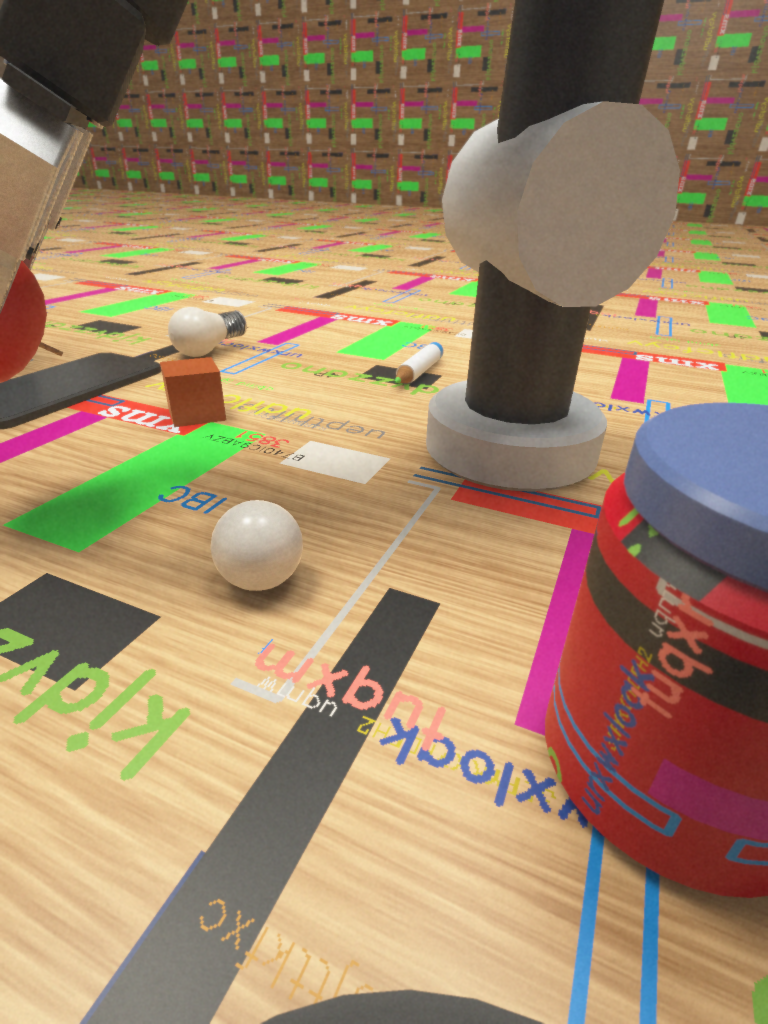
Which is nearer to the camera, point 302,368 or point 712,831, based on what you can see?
point 712,831

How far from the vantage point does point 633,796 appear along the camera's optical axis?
0.469ft

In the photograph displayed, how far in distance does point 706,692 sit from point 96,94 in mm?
271

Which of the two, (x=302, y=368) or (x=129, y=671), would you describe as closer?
(x=129, y=671)

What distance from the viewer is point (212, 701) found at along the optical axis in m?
0.20

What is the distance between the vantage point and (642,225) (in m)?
0.27

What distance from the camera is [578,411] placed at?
35.5 centimetres

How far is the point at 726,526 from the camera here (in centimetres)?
10.7

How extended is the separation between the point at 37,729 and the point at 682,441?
215 millimetres

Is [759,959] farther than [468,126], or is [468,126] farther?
[468,126]

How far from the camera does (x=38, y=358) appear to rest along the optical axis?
532 millimetres

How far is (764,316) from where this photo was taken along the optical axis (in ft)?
2.56

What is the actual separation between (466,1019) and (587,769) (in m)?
0.07

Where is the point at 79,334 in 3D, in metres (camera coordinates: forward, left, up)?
(0.608, 0.332, 0.194)

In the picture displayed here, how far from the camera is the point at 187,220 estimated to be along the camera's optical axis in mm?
1808

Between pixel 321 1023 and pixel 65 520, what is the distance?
261 millimetres

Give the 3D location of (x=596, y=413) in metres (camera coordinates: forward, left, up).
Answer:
(0.353, -0.134, 0.062)

